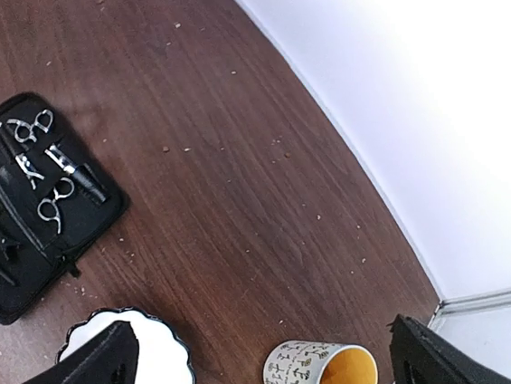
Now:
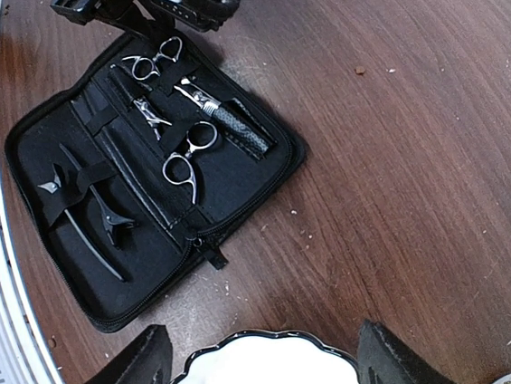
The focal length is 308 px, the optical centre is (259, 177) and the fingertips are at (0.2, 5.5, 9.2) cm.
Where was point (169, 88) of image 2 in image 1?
[41, 150]
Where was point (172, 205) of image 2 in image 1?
[44, 234]
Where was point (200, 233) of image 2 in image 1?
[63, 252]
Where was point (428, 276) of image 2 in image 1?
[210, 278]
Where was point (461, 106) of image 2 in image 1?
[232, 173]
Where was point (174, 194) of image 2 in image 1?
[45, 226]
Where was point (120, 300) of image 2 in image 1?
[13, 300]
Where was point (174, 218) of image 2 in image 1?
[45, 243]
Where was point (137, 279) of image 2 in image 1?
[23, 284]
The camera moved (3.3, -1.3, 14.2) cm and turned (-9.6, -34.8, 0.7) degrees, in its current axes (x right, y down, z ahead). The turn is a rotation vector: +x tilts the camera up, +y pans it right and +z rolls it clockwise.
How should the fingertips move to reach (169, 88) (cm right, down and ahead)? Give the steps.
In image 1: (41, 150)
Lens distortion: too large to triangulate
Estimated depth ~ 25.0 cm
Right of the camera ~ -7.8 cm
Down from the camera ~ -7.7 cm
From the fingertips = (right, down, depth) - fingertips = (-7.8, -7.7, 25.0) - (0.2, 5.5, 9.2) = (-8.0, -13.2, 15.8) cm
Between the fingers? no
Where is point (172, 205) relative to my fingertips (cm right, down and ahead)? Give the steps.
In image 1: (44, 234)
Lens distortion: too large to triangulate
Estimated depth ~ 22.9 cm
Right of the camera ~ -6.7 cm
Down from the camera ~ 2.2 cm
From the fingertips = (right, down, depth) - fingertips = (-6.7, 2.2, 22.9) - (0.2, 5.5, 9.2) = (-6.9, -3.3, 13.7) cm
Between the fingers? no
